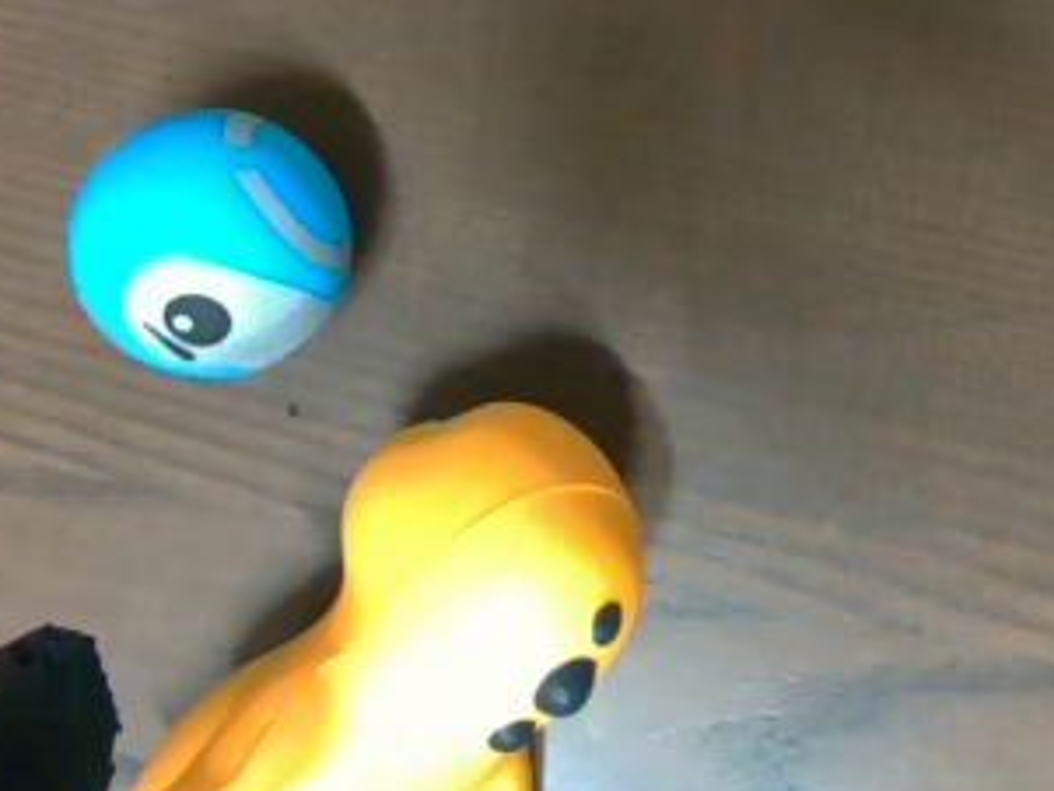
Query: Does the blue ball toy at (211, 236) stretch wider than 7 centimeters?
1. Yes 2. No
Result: 2.
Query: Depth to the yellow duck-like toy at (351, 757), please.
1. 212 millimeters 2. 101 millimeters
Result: 1.
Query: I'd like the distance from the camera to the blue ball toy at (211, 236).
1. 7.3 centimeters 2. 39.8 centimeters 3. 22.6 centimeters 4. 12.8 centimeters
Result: 3.
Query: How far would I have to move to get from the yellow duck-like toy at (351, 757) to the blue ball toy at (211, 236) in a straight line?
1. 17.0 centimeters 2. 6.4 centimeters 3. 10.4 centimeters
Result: 3.
